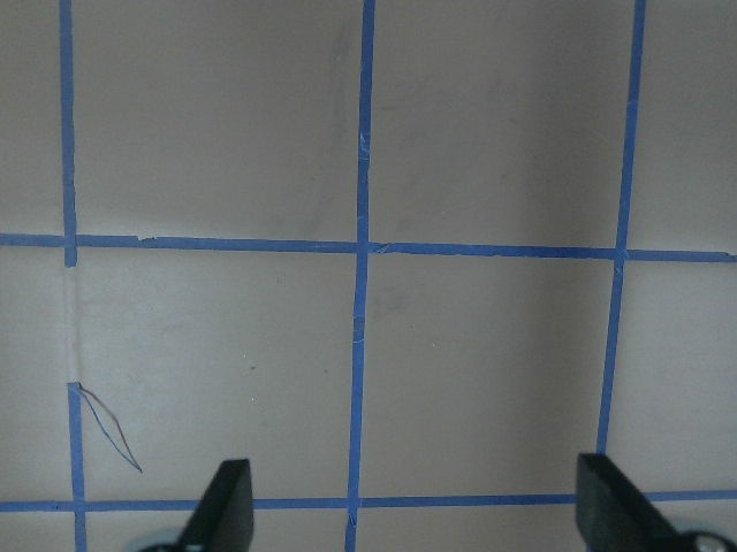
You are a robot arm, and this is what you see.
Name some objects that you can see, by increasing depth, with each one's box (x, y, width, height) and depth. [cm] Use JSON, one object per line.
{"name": "blue tape", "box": [0, 233, 66, 14], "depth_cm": 44.5}
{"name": "blue tape", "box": [59, 0, 18, 267], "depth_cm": 45.1}
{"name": "blue tape", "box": [68, 382, 18, 170], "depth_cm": 46.6}
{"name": "blue tape", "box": [344, 0, 31, 552], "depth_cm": 47.1}
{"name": "blue tape", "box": [0, 501, 76, 12], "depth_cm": 47.3}
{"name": "blue tape", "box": [85, 500, 113, 12], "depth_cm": 48.4}
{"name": "blue tape", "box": [628, 250, 109, 13], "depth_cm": 49.3}
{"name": "blue tape", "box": [253, 498, 95, 11], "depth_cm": 49.7}
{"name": "blue tape", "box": [362, 494, 214, 14], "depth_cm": 51.6}
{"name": "blue tape", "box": [645, 489, 92, 12], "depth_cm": 53.1}

